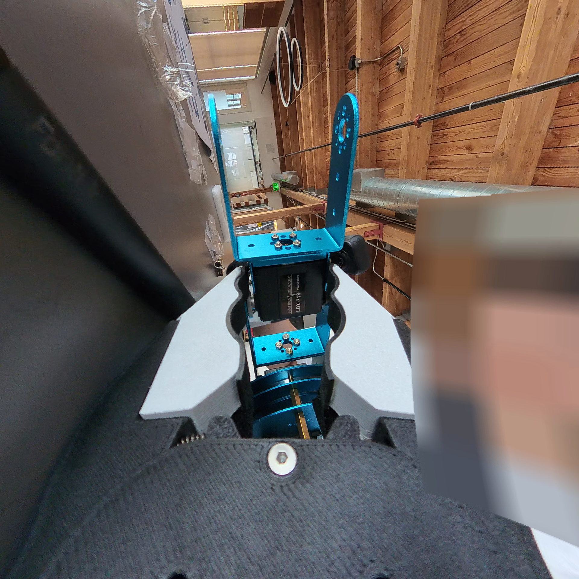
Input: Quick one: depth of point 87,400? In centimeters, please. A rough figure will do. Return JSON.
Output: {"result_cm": 7}
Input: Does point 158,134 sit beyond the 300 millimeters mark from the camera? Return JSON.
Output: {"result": false}
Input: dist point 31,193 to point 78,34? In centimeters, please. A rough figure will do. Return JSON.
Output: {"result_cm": 9}
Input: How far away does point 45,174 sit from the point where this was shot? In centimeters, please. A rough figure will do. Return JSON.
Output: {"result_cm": 6}
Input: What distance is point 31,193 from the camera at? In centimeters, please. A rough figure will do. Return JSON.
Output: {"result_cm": 6}
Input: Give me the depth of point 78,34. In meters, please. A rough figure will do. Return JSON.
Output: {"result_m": 0.10}
